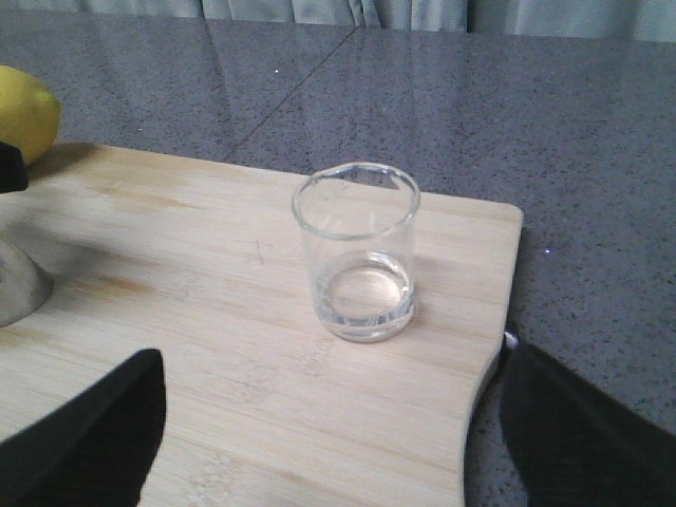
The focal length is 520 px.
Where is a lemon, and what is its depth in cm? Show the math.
Position in the image: (29, 108)
Edge pixels: (30, 75), (30, 163)
Size in pixels = 163 - 75 = 88 px
Actual size: about 5.4 cm
Depth = focal length * actual size / size in pixels = 520 * 5.4 / 88 = 31.9 cm
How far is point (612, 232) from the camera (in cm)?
28.6
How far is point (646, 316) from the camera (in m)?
0.239
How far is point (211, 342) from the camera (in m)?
0.222
